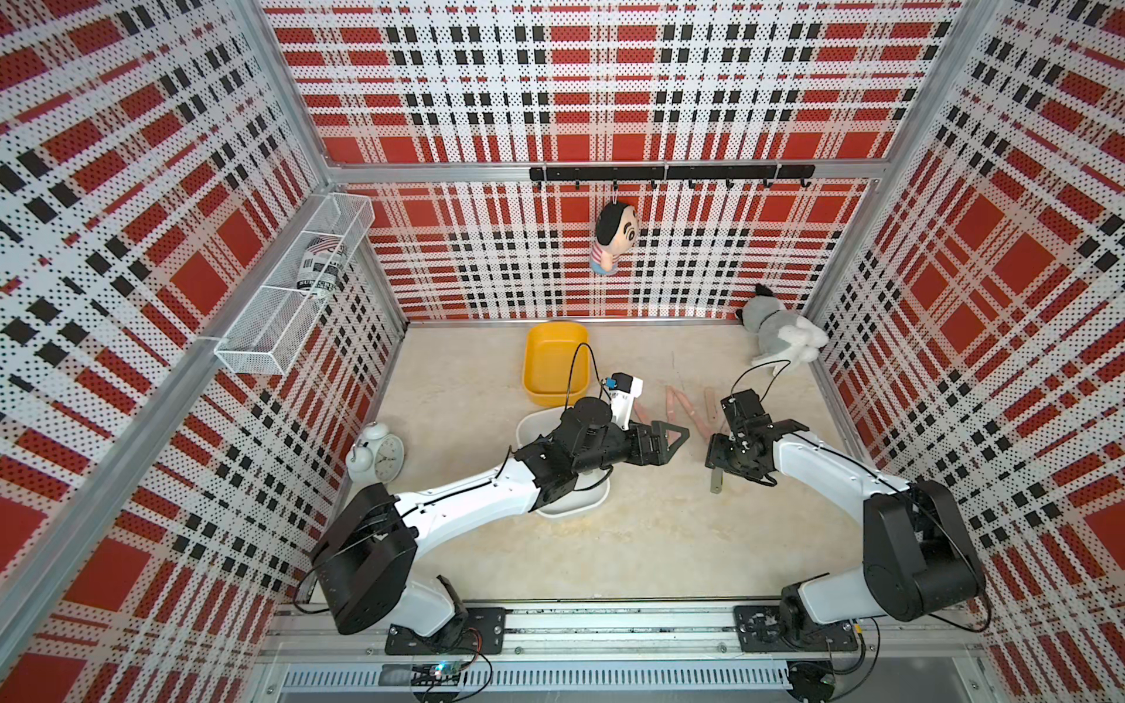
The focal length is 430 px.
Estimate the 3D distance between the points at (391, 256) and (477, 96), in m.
0.476
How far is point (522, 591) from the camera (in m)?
0.802
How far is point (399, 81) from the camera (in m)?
0.798
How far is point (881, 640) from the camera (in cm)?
68.6
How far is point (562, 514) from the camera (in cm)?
81.9
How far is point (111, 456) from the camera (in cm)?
50.2
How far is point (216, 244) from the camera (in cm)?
66.2
